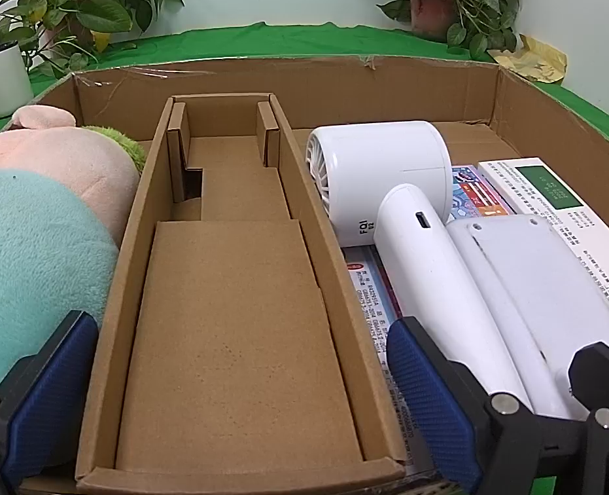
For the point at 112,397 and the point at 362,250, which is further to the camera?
the point at 362,250

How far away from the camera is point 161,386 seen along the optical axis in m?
0.116

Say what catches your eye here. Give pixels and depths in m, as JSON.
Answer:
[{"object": "white mug", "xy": [3, 80], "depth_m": 0.493}, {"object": "shallow cardboard box", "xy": [559, 126], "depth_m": 0.323}, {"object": "white hair dryer", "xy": [396, 204], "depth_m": 0.167}, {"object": "empty cardboard insert", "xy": [232, 322], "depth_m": 0.142}]

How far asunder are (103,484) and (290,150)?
0.647ft

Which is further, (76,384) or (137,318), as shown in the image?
(137,318)

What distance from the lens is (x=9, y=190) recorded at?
118mm

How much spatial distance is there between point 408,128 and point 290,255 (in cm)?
8.1

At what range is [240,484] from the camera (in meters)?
0.083

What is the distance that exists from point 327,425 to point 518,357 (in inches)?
2.65

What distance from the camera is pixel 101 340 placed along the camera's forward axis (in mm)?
108

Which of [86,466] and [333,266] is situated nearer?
[86,466]

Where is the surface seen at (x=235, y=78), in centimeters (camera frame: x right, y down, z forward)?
(-6.5, -16.5, 37.1)

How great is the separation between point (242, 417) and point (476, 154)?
363mm

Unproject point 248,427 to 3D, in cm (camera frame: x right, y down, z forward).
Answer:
(-1.4, 5.2, 11.0)

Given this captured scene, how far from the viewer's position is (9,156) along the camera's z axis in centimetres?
14.5

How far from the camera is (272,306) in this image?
151 millimetres

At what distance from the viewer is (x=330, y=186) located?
172 mm

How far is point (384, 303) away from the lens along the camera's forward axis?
0.179m
